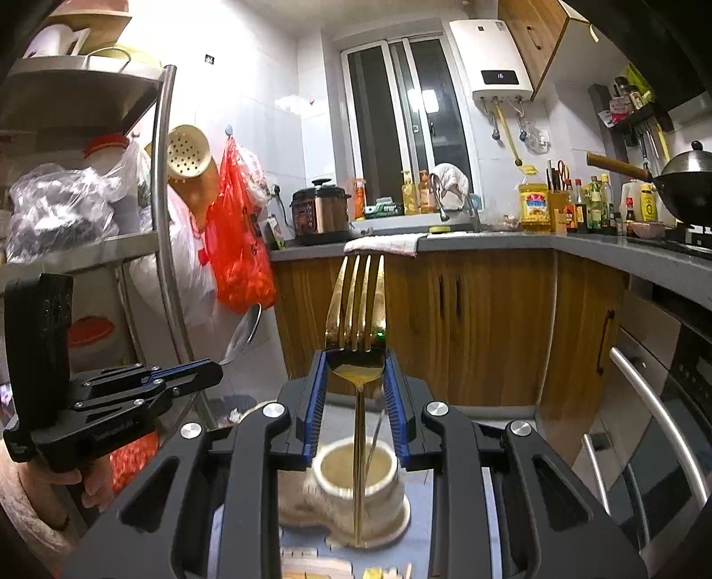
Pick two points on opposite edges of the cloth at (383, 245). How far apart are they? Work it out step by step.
Physical size ≈ 26.9 cm
Opposite edges: (345, 245), (417, 245)
Size in the image = 417 − 345 = 72 px
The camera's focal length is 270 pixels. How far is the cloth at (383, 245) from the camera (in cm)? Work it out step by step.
Distance from the camera = focal length × physical size / size in the image = 270 × 26.9 / 72 = 100.9 cm
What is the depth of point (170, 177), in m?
0.707
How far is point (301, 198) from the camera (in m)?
1.185
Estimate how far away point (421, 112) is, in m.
1.414
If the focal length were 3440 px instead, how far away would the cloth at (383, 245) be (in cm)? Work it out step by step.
Distance from the camera = focal length × physical size / size in the image = 3440 × 26.9 / 72 = 1285.2 cm
